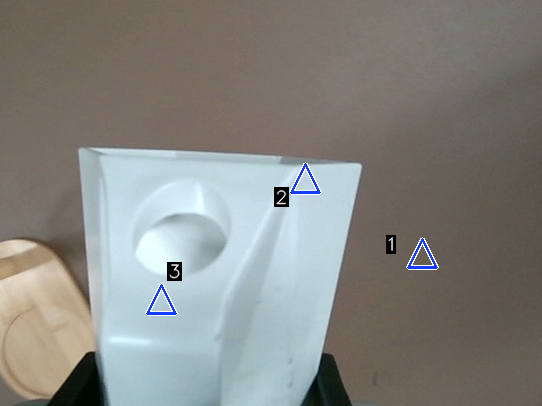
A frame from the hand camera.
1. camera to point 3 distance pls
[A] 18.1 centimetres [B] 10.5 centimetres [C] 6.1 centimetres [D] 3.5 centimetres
B
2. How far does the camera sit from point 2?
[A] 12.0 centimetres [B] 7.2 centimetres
A
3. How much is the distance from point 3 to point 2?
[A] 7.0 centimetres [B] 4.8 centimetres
B
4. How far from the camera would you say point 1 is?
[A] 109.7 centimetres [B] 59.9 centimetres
B
